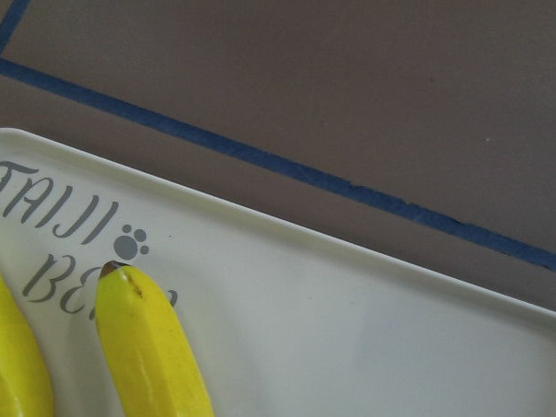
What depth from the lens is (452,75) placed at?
0.858 ft

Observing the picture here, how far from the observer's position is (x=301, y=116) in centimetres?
25.6

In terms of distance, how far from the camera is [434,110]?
0.845ft

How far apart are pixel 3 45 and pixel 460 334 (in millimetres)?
319

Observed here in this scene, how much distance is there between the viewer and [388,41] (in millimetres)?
265

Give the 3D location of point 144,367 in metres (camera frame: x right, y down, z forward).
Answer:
(-0.061, 0.073, 0.197)

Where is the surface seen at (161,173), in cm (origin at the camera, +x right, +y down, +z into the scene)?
(-6.8, -2.0, 24.9)

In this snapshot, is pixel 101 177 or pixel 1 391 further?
pixel 101 177

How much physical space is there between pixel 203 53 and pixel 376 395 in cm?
22.0

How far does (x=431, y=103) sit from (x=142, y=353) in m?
0.211

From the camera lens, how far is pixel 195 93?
0.847 feet

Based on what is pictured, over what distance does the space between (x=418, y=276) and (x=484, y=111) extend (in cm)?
10.9

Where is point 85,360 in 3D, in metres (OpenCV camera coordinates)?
(-0.103, 0.081, 0.229)

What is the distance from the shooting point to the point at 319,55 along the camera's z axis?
263 millimetres

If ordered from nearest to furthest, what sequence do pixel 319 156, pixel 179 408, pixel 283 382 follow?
pixel 179 408 → pixel 283 382 → pixel 319 156

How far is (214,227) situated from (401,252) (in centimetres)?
10.7

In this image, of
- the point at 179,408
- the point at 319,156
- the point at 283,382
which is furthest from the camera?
the point at 319,156

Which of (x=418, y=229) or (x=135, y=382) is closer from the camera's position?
(x=135, y=382)

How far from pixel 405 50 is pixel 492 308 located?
0.160 metres

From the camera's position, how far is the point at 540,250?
0.244 metres

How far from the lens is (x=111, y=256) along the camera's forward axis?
23.9 cm

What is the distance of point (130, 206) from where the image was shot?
0.243 meters

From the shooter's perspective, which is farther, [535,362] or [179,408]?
[535,362]
